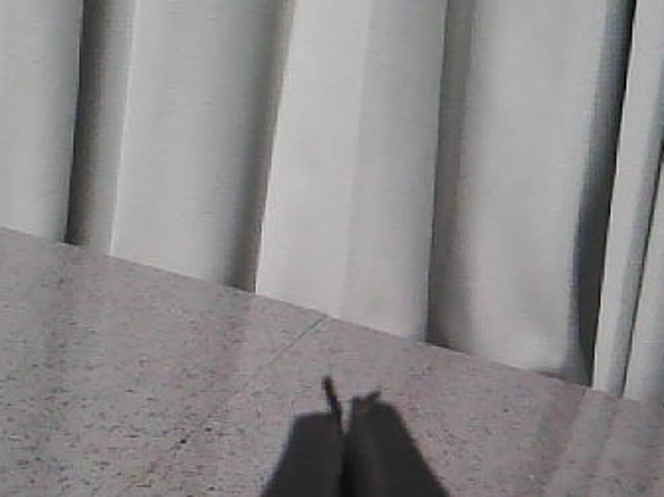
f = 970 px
(1) Figure out the depth difference between the spot at (589, 12) and the closer spot at (155, 416)
Give it in inches.
Solution: About 6.2 in.
(2) Is the spot at (119, 147) in front of the spot at (68, 446), as seen from the camera? Write 1 for yes and 0 for no.
Solution: 0
(3) How much distance separates the camera from the spot at (262, 299)? Give it in inches.
Solution: About 27.7 in.
(4) distance camera the spot at (50, 84)
Give it in inches.
Solution: About 28.8 in.
(5) How far from the camera would you say the spot at (452, 218) is? Give it in inches.
Solution: About 28.0 in.
(6) how far is it the spot at (155, 416) to the spot at (119, 147)
Give it in inches.
Solution: About 12.3 in.
(7) How far would I have to move to get from the spot at (452, 218) to the spot at (262, 299) in a straight line? Give it in inches.
Solution: About 6.0 in.
